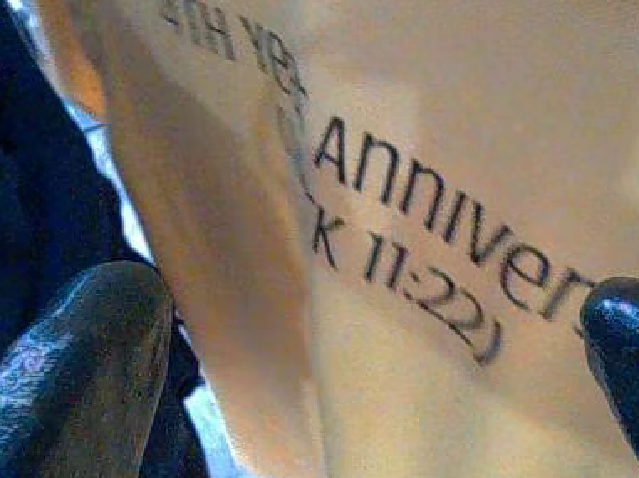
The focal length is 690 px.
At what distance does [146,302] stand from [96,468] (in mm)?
26

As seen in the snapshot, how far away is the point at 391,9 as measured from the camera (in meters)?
0.18

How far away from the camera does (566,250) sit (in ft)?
0.59

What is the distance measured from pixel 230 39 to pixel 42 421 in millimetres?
230

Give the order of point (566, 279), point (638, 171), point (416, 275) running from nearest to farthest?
point (638, 171) → point (566, 279) → point (416, 275)

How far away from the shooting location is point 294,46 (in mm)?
224

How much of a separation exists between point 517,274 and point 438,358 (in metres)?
0.06

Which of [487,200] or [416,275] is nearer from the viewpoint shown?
[487,200]

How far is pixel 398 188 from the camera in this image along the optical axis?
8.54 inches

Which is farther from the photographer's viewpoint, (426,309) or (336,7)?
(426,309)

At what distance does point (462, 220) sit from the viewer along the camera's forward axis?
0.21m

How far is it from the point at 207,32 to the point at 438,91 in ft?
0.46

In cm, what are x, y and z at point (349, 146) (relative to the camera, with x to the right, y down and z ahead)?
(1.0, -3.0, 22.0)

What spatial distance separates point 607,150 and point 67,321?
12.2cm

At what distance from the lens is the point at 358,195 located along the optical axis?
232 millimetres

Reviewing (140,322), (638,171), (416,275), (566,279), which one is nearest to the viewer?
(140,322)

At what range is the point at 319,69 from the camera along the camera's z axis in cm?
21.0

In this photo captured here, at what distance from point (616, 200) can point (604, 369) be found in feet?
0.24

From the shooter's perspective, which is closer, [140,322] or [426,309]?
[140,322]

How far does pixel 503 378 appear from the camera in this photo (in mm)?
222

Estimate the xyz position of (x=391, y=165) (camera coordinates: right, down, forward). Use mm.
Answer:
(23, -23, 213)

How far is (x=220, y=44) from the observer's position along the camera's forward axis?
0.28 m

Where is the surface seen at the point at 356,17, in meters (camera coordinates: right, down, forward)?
(0.010, -0.061, 0.190)
